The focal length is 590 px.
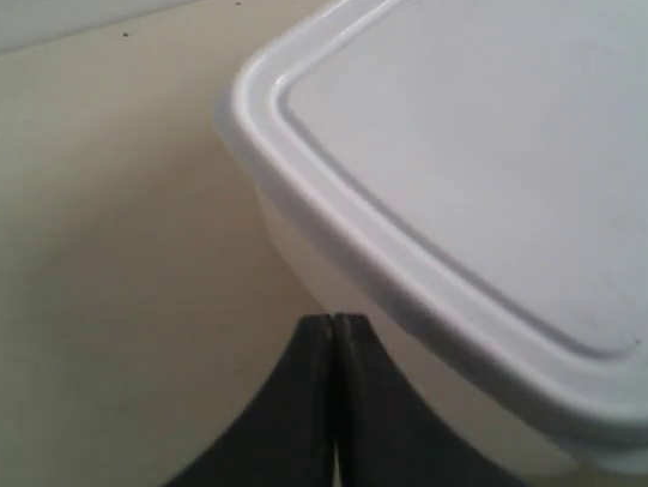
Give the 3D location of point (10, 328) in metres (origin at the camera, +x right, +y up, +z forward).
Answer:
(-0.095, -0.025, 0.184)

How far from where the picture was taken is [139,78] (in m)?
0.240

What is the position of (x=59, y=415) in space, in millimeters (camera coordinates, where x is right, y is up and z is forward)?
(-74, -48, 170)

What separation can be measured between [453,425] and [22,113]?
0.640 feet

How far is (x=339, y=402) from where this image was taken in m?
0.099

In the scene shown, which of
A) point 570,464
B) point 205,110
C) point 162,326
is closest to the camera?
point 570,464

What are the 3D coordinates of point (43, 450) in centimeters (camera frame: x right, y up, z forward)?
(-7.6, -5.5, 16.5)

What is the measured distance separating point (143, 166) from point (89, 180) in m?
0.019

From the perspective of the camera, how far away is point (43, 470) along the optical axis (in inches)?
6.40

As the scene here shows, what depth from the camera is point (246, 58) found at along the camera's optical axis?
0.245m

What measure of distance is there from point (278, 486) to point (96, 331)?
0.134 meters

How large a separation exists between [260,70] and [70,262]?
9.4 centimetres

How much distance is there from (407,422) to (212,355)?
0.108 meters

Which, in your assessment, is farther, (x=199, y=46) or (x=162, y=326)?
(x=199, y=46)

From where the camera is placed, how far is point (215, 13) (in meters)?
0.261

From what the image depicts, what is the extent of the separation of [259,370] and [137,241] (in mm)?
62

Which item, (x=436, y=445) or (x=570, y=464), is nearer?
(x=436, y=445)

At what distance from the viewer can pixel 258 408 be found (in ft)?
0.274

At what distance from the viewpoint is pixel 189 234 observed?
200 millimetres

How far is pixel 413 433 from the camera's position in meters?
0.077

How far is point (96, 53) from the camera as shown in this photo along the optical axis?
9.77 inches

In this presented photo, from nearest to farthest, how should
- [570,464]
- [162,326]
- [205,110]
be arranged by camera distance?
[570,464] → [162,326] → [205,110]

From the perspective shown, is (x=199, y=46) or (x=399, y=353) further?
(x=199, y=46)
